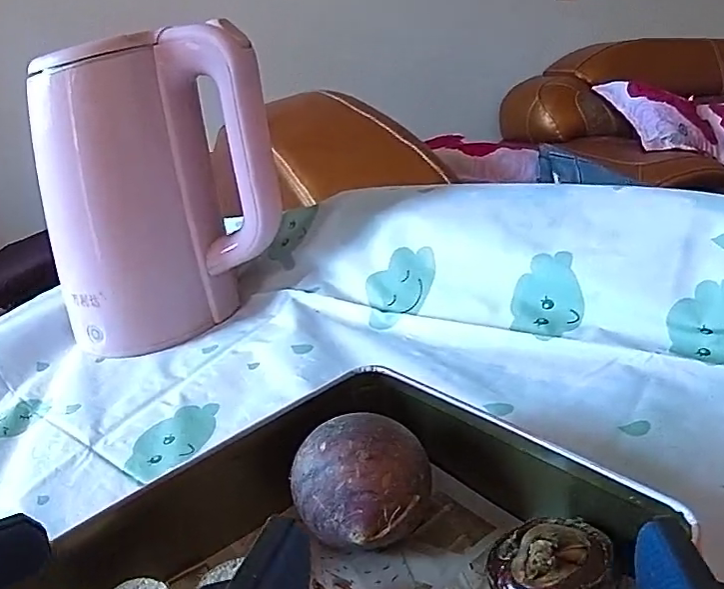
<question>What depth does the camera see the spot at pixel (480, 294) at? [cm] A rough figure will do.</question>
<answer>36 centimetres</answer>
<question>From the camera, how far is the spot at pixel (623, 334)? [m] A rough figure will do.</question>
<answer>0.31 metres</answer>
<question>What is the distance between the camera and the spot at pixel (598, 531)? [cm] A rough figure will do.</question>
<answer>17 centimetres</answer>
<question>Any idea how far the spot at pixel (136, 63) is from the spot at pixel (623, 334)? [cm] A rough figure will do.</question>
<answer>34 centimetres</answer>
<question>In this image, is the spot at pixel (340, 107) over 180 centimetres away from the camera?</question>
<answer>Nope</answer>
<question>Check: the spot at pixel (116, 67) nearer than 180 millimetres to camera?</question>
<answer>Nope</answer>
